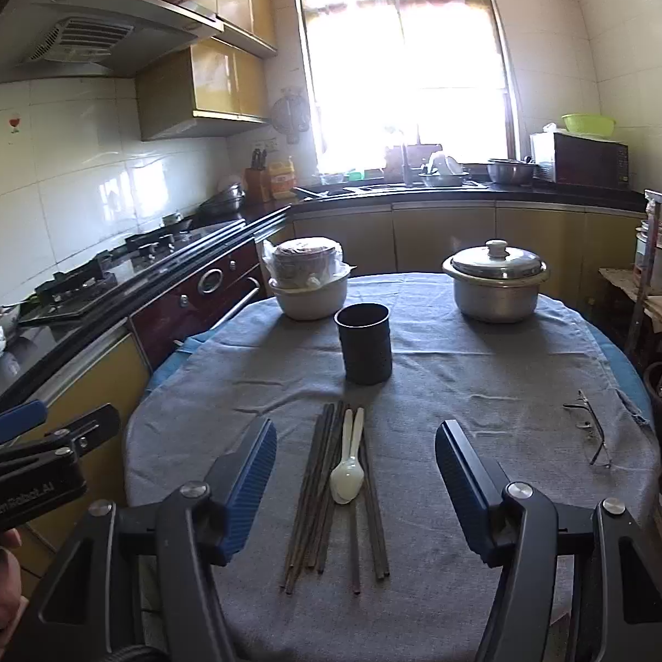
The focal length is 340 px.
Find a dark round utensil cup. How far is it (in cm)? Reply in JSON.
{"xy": [365, 344], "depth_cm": 47.5}
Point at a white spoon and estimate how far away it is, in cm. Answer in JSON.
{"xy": [347, 478], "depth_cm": 34.4}
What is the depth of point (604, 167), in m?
1.12
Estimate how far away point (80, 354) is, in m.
0.45
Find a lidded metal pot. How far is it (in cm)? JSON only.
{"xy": [496, 283], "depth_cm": 54.7}
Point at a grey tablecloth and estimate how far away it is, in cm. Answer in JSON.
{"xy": [484, 388], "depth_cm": 46.5}
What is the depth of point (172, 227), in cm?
99.8
